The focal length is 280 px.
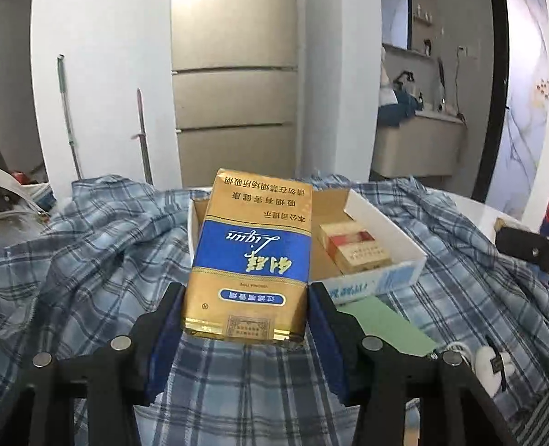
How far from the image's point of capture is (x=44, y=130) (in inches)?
47.82

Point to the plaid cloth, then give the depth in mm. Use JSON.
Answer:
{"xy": [238, 401], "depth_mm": 173}

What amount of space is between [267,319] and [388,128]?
61.65 inches

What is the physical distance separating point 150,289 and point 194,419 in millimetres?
151

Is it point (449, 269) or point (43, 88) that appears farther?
point (43, 88)

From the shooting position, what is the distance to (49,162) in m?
1.318

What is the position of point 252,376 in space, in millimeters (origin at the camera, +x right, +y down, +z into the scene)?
(-14, 115, 189)

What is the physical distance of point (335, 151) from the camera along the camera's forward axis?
1418 mm

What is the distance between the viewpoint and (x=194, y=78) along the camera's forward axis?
3.186 feet

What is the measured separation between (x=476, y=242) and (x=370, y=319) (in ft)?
0.688

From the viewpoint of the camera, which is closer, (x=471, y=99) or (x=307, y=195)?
(x=307, y=195)

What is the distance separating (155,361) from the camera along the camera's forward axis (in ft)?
0.220

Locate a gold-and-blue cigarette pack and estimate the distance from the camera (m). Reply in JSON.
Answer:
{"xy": [250, 254], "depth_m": 0.120}

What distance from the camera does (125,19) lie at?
108.7cm

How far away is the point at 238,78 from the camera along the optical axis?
1.021m

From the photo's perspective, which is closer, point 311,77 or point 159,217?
point 159,217

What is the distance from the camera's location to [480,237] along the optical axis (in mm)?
316

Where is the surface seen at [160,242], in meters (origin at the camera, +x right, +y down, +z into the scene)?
(-0.147, 0.026, 0.344)

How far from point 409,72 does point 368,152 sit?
2.326 ft
